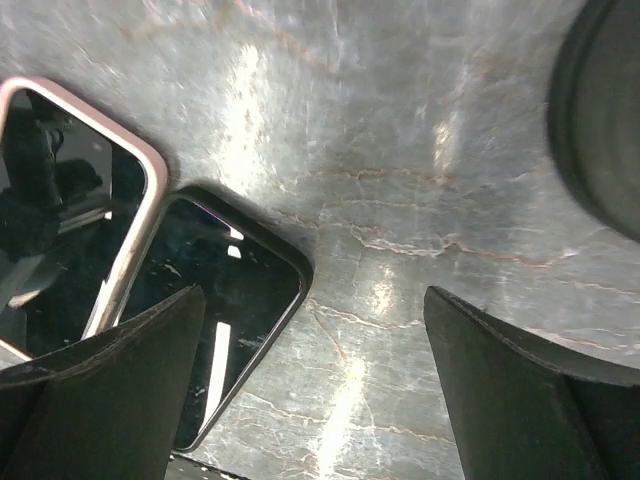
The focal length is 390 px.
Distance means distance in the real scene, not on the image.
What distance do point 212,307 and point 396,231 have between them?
0.09 meters

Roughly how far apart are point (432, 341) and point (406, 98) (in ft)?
0.29

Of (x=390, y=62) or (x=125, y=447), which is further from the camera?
(x=390, y=62)

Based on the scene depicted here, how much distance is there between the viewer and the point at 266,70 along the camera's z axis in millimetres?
149

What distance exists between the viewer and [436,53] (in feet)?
0.45

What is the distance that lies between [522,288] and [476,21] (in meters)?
0.10

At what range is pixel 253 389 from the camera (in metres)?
0.21

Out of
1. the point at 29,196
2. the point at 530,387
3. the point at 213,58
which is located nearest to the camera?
the point at 530,387

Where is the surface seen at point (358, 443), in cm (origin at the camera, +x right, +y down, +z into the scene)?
(2.2, 11.1, 21.4)

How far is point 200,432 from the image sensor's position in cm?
21.7

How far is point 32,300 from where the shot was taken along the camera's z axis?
0.658 ft

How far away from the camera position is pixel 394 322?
181 mm

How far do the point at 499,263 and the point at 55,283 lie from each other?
0.687ft

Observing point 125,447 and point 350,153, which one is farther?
point 350,153

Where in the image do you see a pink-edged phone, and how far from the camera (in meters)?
(70, 230), 0.180 meters

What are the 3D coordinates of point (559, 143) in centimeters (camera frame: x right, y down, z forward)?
(8.5, -3.4, 13.6)

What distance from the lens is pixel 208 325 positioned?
0.19 meters

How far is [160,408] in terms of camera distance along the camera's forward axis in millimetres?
109
